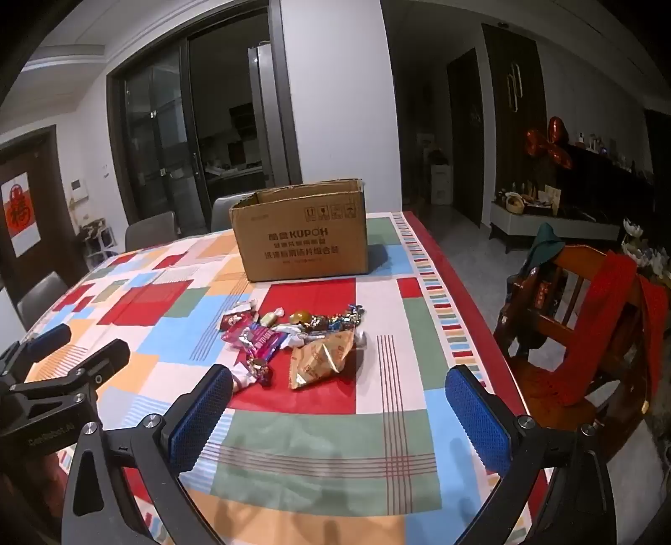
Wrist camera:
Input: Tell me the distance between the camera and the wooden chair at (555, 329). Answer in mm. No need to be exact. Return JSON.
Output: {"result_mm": 410}
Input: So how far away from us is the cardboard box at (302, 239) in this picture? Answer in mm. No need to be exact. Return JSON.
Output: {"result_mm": 434}
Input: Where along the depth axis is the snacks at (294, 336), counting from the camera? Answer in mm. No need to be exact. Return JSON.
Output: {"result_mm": 328}
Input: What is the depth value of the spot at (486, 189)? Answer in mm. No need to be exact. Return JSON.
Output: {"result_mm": 2292}
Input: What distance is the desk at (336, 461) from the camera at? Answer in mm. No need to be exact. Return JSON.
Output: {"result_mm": 196}
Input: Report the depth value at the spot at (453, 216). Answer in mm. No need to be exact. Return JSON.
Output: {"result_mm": 3011}
